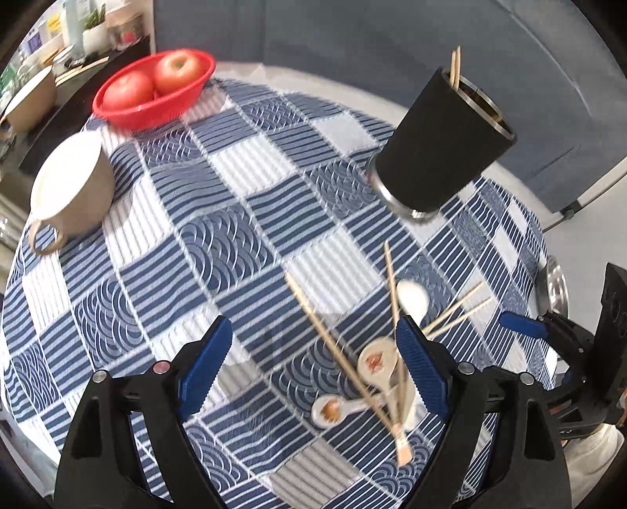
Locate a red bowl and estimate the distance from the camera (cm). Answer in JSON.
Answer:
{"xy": [153, 104], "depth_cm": 18.0}

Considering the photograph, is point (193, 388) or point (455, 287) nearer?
point (193, 388)

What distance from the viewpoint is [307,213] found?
24.0cm

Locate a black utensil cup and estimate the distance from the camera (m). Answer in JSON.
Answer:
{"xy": [440, 144], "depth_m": 0.181}

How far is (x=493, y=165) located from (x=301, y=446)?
25.01 inches

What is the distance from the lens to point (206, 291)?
0.187 m

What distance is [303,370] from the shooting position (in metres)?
0.186

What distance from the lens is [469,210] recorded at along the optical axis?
1.053 ft

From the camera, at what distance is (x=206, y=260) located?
196mm

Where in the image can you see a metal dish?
[554, 289]

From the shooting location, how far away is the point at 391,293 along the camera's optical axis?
227 mm

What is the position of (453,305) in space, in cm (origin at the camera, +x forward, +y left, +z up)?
(23.7, -16.0, -5.9)

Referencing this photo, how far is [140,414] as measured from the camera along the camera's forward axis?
0.131 metres

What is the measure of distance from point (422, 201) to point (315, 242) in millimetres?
132

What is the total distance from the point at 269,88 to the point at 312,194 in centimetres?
21.7

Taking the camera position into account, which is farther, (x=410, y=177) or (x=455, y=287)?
(x=455, y=287)

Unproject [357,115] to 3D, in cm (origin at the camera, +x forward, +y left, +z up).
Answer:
(32.9, -7.0, 21.8)

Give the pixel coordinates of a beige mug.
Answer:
(72, 188)

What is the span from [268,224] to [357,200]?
10.6cm

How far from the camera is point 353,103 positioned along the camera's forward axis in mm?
349

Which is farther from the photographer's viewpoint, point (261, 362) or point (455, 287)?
point (455, 287)
